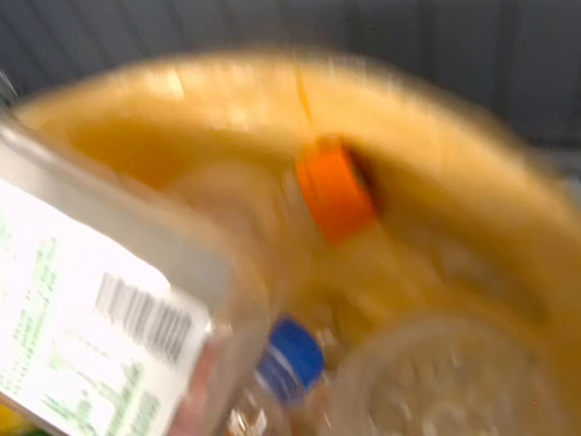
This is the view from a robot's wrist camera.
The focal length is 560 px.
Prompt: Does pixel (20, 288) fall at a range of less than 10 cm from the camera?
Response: no

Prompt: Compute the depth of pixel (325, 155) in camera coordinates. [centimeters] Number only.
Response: 19.1

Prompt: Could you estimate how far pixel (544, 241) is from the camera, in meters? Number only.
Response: 0.141

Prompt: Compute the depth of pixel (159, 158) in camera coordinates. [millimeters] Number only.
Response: 204

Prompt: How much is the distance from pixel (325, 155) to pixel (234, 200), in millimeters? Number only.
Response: 36

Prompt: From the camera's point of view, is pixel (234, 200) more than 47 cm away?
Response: no

